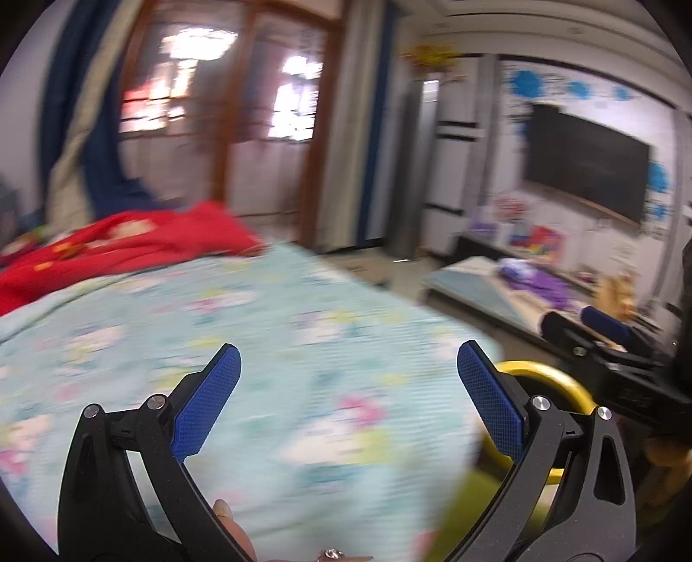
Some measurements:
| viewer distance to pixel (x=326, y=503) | 144 mm |
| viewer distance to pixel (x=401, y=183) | 2395 mm |
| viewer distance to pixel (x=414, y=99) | 2077 mm |
